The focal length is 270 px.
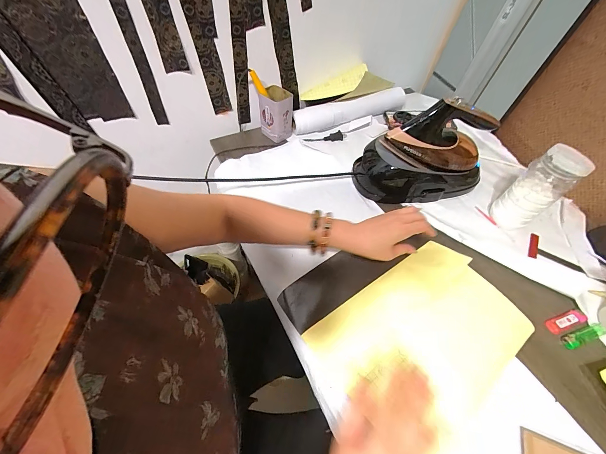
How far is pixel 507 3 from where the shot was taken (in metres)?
0.63

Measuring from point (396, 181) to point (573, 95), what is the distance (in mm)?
442

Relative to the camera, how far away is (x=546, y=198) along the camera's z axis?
1.693 feet

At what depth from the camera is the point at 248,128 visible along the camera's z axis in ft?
2.59

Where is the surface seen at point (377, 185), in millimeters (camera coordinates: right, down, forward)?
(174, -96, 638)

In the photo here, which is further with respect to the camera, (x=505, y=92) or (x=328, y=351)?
(x=505, y=92)

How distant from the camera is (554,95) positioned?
25.31 inches

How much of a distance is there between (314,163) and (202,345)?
52.7 cm

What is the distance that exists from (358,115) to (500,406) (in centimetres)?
72.0

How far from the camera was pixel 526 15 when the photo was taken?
24.12 inches

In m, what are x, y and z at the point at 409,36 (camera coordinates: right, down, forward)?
(0.248, -0.445, 0.638)

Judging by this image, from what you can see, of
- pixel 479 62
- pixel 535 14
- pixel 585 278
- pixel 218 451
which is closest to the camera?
pixel 218 451

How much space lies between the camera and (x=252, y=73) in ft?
2.15

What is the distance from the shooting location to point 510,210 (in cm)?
56.9

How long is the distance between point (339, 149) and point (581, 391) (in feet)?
2.13

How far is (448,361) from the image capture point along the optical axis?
0.42 m

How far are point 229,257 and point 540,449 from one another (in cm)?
94.2

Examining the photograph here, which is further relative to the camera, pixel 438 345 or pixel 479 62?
pixel 479 62

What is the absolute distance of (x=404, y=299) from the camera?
46.4 centimetres

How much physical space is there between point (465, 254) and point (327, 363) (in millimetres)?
339

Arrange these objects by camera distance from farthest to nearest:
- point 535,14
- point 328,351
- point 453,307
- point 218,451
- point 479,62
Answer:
point 479,62 → point 535,14 → point 453,307 → point 328,351 → point 218,451

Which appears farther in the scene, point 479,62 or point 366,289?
point 479,62

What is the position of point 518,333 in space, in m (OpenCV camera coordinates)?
(0.369, 0.182, 0.469)
